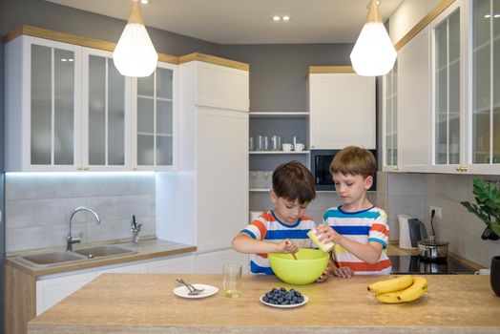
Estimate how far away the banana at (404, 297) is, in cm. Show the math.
Endpoints: (375, 297), (426, 291)
True size: about 15.4 cm
Apparent size = sqrt((426 - 375)^2 + (297 - 291)^2) = 51 px
Focal length: about 450 px
Distance from the camera = focal length * true size / apparent size = 450 * 15.4 / 51 = 135.9 cm
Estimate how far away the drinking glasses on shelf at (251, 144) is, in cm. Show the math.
Endpoints: (251, 136), (252, 150)
True size: about 13.7 cm
Apparent size = sqrt((252 - 251)^2 + (150 - 136)^2) = 14 px
Distance from the camera = focal length * true size / apparent size = 450 * 13.7 / 14 = 440.4 cm
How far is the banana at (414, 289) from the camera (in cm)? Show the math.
Endpoints: (425, 277), (403, 302)
True size: about 10.1 cm
Apparent size = sqrt((425 - 403)^2 + (302 - 277)^2) = 33 px
Distance from the camera = focal length * true size / apparent size = 450 * 10.1 / 33 = 137.7 cm
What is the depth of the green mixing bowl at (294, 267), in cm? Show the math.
Endpoints: (270, 268), (329, 258)
True size: about 19.7 cm
Apparent size = sqrt((329 - 270)^2 + (268 - 258)^2) = 60 px
Distance from the camera = focal length * true size / apparent size = 450 * 19.7 / 60 = 147.8 cm
